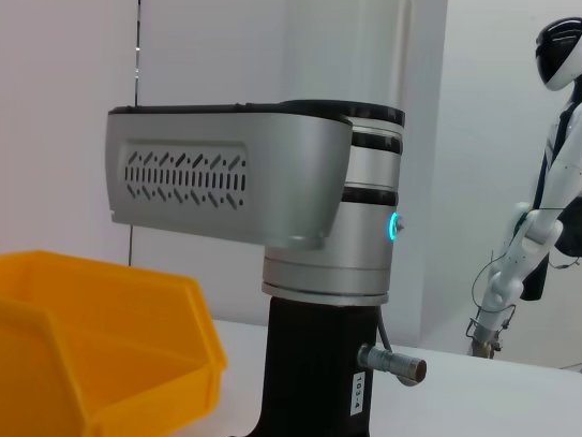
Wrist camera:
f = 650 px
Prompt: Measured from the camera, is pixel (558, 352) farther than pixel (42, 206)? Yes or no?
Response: yes

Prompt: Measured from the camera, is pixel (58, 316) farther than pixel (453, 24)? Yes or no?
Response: no

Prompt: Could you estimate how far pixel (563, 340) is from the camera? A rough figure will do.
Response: 2.3 m

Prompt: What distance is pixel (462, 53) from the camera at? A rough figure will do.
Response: 2.2 m

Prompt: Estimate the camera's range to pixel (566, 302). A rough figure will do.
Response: 2.3 m

